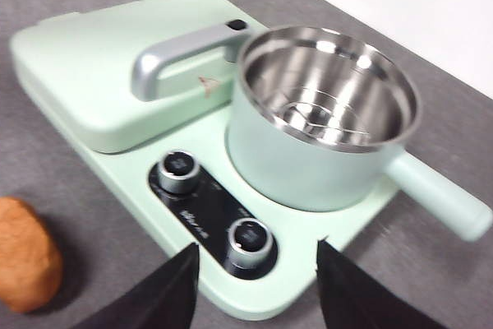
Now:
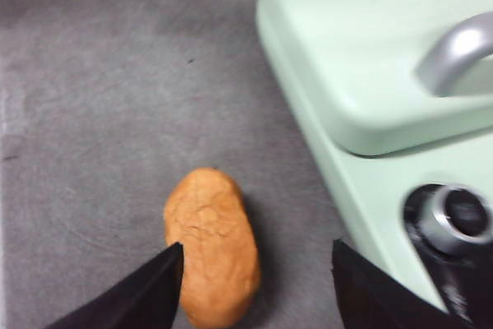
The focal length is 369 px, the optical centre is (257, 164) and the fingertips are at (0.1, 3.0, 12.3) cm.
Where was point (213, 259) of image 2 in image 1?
[12, 253]
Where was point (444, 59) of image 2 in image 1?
[141, 76]
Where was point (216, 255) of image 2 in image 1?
[14, 250]
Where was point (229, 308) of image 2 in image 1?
[35, 280]
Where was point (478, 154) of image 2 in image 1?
[194, 132]
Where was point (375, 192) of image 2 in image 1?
[129, 173]
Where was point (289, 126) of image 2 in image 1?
[73, 154]
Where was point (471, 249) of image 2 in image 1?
[190, 184]
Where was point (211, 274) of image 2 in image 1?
[13, 262]
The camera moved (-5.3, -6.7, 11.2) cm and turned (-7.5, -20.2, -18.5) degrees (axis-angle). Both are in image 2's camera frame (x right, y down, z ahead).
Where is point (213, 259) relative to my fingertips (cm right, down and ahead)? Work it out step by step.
In image 1: (12, 253)
Lens distortion: small
Corrected for the turn = (12, 253) rotated by (7.5, 20.2, 18.5) degrees = (164, 144)
Parallax in y = 144 - 259 = -115 px
Pixels from centre = 144 - 164 = -20 px
Depth = (focal length × move down - pixels from centre × move ahead) / parallax = (369 × (-6.7) - (-20) × 11.2) / (-115) = (-2472.3 - (-224)) / (-115) = -2248.3 / (-115) = 19.6 cm
Right of the camera = (x - centre x) × depth / focal length = (213 - 257) × 19.6 / 369 = -2.3 cm
Down from the camera = (y - centre y) × depth / focal length = (259 - 164) × 19.6 / 369 = 5.0 cm
Offset = (right, down, depth) - fingertips = (-2.3, 5.0, 19.6) - (0.1, 3.0, 12.3) = (-2.4, 2.0, 7.3) cm
Between the fingers? no
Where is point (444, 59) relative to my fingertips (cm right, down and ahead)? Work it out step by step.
In image 1: (141, 76)
Lens distortion: small
Corrected for the turn = (141, 76) rotated by (7.5, 20.2, 18.5) degrees = (312, 15)
Parallax in x = 312 - 444 = -132 px
Pixels from centre = 312 - 257 = 55 px
Depth = (focal length × move right - pixels from centre × move ahead) / parallax = (369 × (-5.3) - 55 × 11.2) / (-132) = (-1955.7 - 616) / (-132) = -2571.7 / (-132) = 19.5 cm
Right of the camera = (x - centre x) × depth / focal length = (444 - 257) × 19.5 / 369 = 9.9 cm
Down from the camera = (y - centre y) × depth / focal length = (59 - 164) × 19.5 / 369 = -5.5 cm
Offset = (right, down, depth) - fingertips = (9.9, -5.5, 19.5) - (0.1, 3.0, 12.3) = (9.8, -8.5, 7.2) cm
Between the fingers? no
